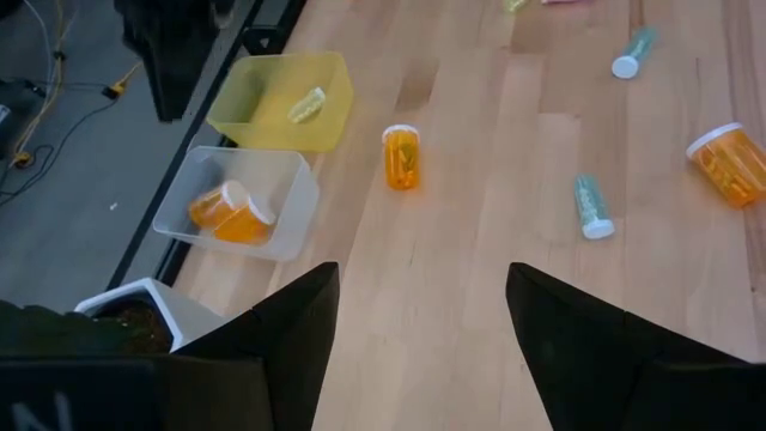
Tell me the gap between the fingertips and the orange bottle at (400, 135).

Around 37.6 centimetres

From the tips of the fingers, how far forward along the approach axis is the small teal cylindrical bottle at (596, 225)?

Around 25.0 centimetres

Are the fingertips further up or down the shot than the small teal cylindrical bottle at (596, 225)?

Down

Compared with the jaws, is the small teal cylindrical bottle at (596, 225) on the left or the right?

Right

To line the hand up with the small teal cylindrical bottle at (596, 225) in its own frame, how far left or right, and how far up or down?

19.1 centimetres right, 7.6 centimetres down

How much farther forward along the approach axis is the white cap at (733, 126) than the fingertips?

Around 26.2 centimetres

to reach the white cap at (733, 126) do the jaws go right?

Yes

